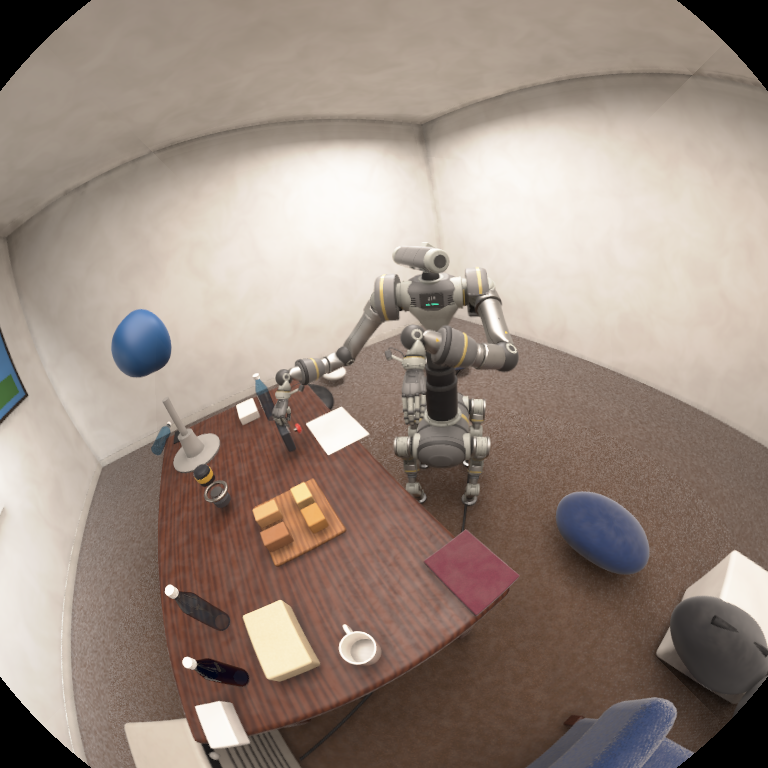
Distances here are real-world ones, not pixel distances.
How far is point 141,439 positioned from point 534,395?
4.334 meters

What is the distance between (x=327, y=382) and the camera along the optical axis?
3.232 meters

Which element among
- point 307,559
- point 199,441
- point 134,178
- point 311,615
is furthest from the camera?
point 134,178

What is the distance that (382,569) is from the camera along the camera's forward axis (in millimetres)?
702

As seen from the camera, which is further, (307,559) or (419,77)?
(419,77)

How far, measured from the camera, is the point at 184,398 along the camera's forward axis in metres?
2.824

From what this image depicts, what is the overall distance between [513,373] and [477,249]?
5.953 ft

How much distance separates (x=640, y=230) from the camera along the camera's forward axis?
5.340 ft

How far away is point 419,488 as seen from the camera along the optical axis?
157.4 centimetres

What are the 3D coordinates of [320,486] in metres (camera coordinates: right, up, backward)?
(-0.235, -0.379, -1.013)

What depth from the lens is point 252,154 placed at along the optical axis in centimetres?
222.2

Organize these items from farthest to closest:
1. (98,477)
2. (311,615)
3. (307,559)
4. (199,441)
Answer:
(98,477) > (199,441) > (307,559) > (311,615)

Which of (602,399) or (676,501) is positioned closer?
(676,501)

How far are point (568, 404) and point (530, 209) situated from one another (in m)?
2.135

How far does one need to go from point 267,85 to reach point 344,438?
284.6 centimetres

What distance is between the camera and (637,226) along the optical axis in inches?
64.36

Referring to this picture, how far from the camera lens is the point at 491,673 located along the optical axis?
74.8cm

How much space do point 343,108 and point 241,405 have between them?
330.1 cm

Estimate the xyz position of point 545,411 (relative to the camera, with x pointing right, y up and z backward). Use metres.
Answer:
(1.363, -0.232, -2.191)

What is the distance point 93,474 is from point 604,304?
236.48 inches

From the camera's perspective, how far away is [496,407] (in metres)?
2.366

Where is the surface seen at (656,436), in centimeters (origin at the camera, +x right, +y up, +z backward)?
(221.2, -42.6, -159.9)

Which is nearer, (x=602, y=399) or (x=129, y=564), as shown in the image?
(x=129, y=564)
